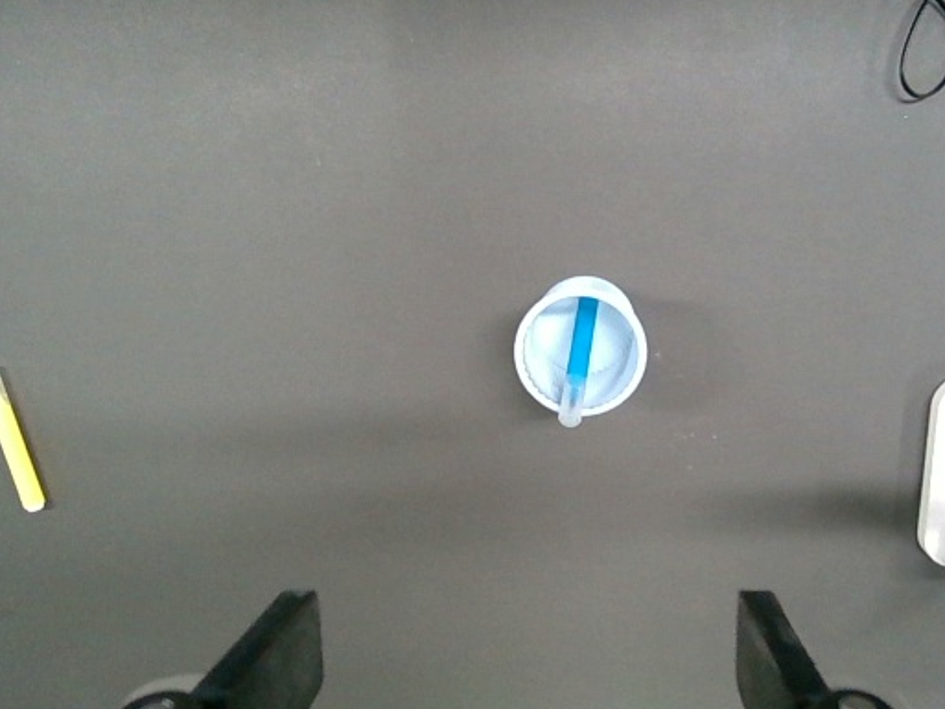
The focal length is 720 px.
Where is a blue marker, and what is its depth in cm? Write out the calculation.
Location: (586, 308)
Endpoints: (568, 426), (587, 299)
Span in the image = sqrt((587 - 568)^2 + (426 - 299)^2) = 128 px
Actual span ≈ 9.1 cm
Distance from the camera = focal length * actual span / span in the image = 720 * 9.1 / 128 = 51.2 cm
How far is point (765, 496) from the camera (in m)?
0.610
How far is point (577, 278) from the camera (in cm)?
56.8
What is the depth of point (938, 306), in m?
0.565
